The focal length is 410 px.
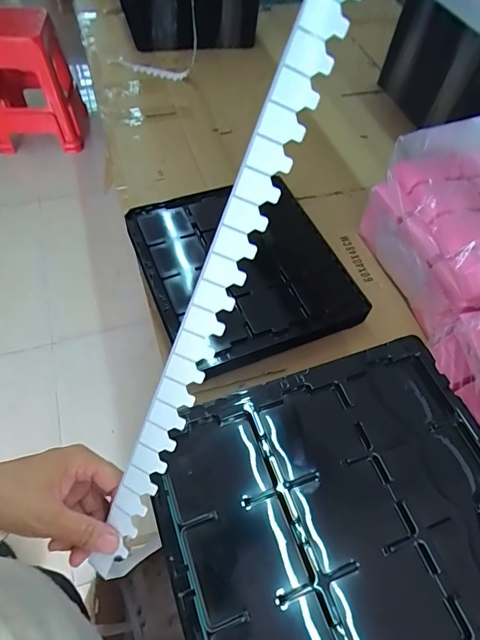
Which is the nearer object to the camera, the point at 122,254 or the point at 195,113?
the point at 195,113

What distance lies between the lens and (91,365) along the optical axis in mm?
1534

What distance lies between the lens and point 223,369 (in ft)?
2.18

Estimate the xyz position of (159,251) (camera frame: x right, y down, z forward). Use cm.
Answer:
(-14.6, -12.5, 74.9)

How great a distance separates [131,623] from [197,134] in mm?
1187

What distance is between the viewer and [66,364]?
1529 millimetres

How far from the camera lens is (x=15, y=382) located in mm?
1512

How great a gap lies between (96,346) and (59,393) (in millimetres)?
242

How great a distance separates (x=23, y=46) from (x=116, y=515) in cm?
184.6

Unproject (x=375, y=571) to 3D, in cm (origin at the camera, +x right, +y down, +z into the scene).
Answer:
(18.4, 34.2, 56.0)

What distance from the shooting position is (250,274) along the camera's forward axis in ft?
2.44

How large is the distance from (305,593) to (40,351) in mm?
1387

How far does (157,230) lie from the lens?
0.75 metres

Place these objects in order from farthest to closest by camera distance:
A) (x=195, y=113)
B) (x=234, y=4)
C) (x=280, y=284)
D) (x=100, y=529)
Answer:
(x=234, y=4) → (x=195, y=113) → (x=280, y=284) → (x=100, y=529)

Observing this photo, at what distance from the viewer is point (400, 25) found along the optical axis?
3.527 feet

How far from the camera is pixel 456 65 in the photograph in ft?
3.11

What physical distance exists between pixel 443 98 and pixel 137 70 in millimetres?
791

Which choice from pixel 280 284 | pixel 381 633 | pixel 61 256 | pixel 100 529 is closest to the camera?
pixel 100 529

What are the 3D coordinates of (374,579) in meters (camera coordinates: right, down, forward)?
(0.182, 0.350, 0.556)

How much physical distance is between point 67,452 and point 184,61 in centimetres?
111.1

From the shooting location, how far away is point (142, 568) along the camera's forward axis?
3.443 ft

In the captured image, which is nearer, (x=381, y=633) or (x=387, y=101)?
(x=381, y=633)

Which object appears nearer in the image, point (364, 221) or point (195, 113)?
point (364, 221)
